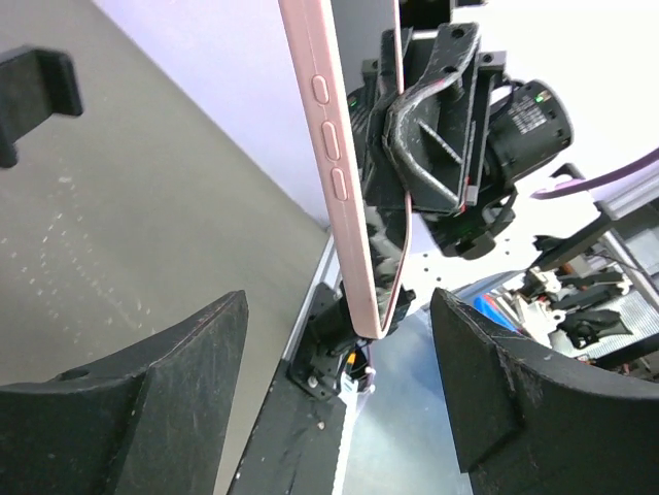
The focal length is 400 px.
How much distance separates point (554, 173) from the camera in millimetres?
497

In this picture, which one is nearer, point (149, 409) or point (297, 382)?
point (149, 409)

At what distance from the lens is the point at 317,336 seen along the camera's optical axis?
545mm

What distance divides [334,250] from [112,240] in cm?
40.6

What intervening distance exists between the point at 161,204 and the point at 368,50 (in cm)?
36.2

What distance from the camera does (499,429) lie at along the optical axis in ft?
0.276

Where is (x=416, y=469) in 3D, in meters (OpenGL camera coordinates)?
(0.116, -0.313, -0.565)

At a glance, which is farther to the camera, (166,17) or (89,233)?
(166,17)

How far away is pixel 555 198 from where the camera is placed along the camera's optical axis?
430 millimetres

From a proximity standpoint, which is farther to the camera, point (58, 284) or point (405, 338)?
point (405, 338)

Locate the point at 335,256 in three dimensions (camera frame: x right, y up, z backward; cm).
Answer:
(0.1, -1.5, -74.0)

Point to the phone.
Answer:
[345,206]

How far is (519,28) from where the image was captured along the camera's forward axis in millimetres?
610

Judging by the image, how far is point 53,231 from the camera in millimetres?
375

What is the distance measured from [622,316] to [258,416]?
5.740 m

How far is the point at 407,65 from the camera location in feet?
0.698

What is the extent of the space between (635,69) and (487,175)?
530mm

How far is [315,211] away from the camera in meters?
0.804
